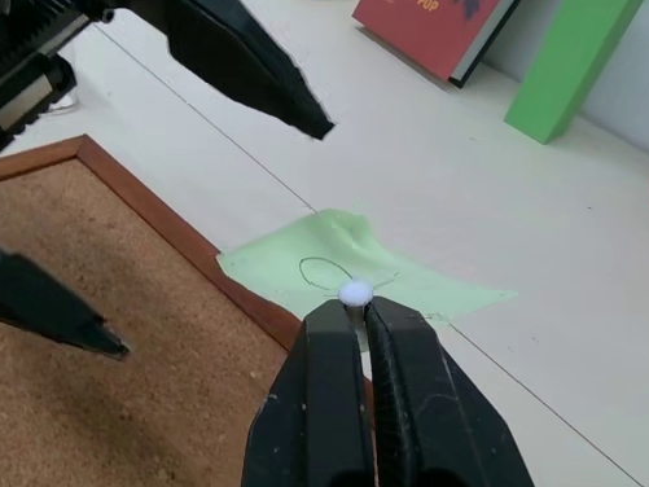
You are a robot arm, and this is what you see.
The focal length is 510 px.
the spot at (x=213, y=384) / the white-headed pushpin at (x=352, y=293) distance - 14 cm
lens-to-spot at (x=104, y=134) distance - 35 cm
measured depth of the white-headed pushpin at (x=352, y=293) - 10 cm
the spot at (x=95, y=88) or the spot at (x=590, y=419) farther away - the spot at (x=95, y=88)
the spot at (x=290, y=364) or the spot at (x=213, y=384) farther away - the spot at (x=213, y=384)
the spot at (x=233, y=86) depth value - 15 cm
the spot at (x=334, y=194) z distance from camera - 36 cm
